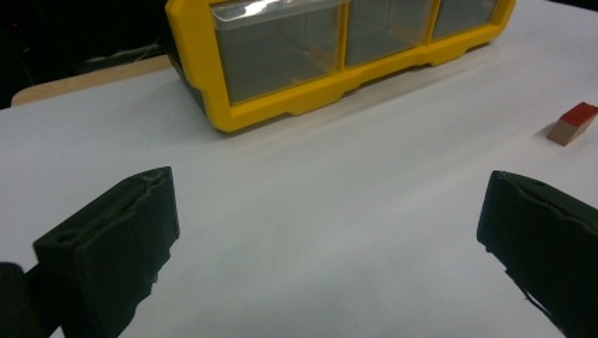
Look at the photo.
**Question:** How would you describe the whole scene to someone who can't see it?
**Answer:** A pale, mostly empty work surface stretches out beneath two dark gripper jaws. A yellow-framed case with clear-fronted compartments sits toward the back, and a small block with a red top lies off to the right. The background behind the table is dark.

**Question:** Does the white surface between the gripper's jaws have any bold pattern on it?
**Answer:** No, it looks plain, with only soft shading.

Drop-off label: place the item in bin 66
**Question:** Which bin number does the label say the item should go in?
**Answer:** The label says bin 66.

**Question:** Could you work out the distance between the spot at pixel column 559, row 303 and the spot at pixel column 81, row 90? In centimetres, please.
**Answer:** 42.8 cm

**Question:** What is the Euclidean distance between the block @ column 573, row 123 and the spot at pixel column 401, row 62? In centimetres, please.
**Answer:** Roughly 16.3 cm in a straight line.

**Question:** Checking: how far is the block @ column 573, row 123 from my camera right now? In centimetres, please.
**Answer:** 24.3 cm from the camera.

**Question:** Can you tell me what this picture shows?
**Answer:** It shows a gripper's two dark jaws held open over a white surface, with a yellow-framed storage case and a small block nearby.

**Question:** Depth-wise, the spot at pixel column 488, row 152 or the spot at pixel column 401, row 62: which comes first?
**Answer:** Closer: the spot at pixel column 488, row 152

